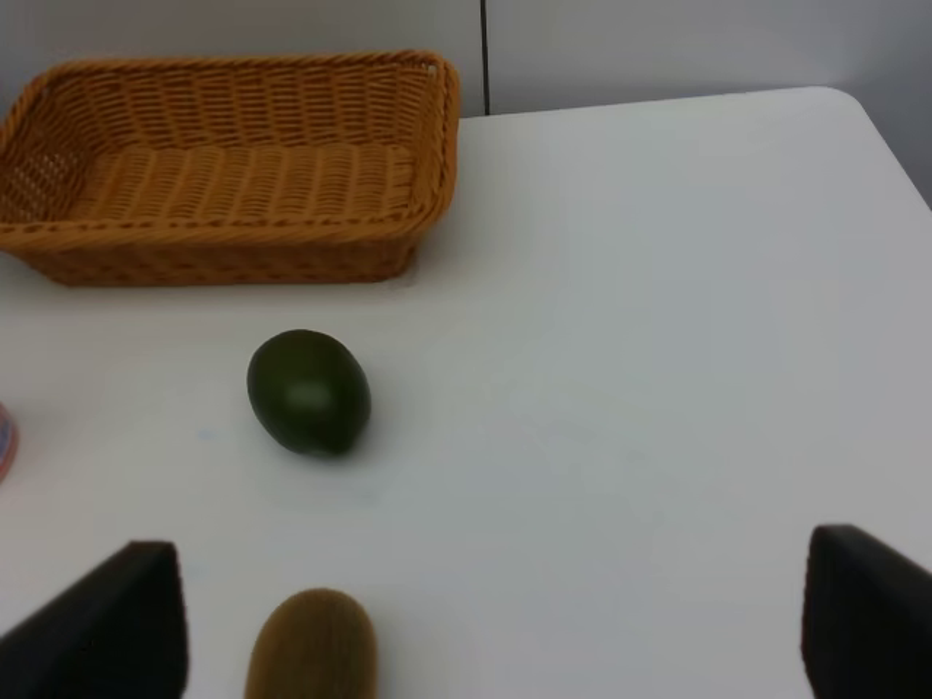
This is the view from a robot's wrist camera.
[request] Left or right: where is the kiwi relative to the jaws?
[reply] The answer is left.
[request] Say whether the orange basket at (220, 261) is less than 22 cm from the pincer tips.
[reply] no
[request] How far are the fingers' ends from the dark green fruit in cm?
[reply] Something like 32.0 cm.
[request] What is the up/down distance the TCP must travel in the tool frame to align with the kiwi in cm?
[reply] I'd say 16.5 cm down.
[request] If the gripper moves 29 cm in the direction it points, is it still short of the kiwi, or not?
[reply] no
